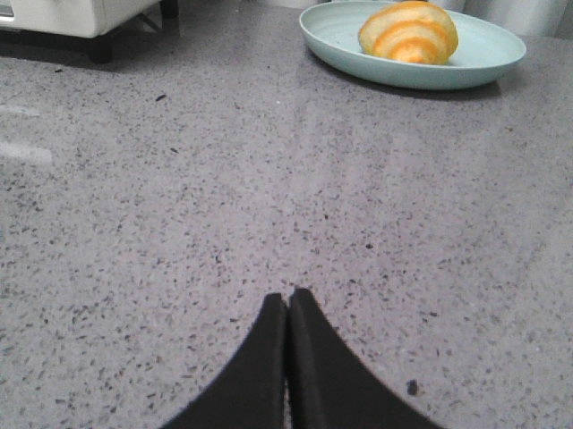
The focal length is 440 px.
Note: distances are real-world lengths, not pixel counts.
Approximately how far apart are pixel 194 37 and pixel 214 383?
414 mm

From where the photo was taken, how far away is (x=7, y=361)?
0.15m

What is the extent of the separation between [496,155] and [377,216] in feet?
0.37

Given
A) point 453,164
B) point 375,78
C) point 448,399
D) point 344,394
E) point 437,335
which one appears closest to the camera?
point 344,394

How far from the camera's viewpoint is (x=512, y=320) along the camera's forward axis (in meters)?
0.18

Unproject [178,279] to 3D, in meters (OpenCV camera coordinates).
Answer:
(-0.046, 0.031, 0.181)

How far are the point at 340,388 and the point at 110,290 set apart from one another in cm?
12.9

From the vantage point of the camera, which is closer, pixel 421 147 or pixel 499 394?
pixel 499 394

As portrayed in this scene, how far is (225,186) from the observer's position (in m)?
0.24

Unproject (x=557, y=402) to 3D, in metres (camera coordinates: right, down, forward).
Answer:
(0.091, 0.067, 0.150)

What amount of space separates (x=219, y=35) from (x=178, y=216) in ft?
0.95

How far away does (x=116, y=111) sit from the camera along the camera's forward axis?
0.29 meters

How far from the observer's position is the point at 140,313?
166mm

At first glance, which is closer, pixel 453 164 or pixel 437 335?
pixel 437 335

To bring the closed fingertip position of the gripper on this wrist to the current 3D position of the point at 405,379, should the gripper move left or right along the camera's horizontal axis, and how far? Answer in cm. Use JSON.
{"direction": "right", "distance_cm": 3.9}

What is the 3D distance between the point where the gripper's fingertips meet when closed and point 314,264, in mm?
77

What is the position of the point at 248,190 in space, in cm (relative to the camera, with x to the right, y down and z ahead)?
(-2.2, -0.8, 23.5)

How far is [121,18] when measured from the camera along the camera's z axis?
13.54 inches

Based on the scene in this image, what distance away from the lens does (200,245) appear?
19.8cm

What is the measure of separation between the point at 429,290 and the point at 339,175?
9.1 centimetres

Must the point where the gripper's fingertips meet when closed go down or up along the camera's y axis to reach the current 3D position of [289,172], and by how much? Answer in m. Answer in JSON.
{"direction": "up", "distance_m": 0.051}

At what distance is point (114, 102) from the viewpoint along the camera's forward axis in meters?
0.30

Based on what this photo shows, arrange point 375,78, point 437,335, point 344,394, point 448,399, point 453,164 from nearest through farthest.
point 344,394 < point 448,399 < point 437,335 < point 453,164 < point 375,78

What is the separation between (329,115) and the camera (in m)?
0.32

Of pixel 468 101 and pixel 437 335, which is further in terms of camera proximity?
pixel 468 101

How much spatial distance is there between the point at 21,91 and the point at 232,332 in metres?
0.25

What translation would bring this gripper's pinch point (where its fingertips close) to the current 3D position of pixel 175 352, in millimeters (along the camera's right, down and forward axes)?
(-41, 20, 37)
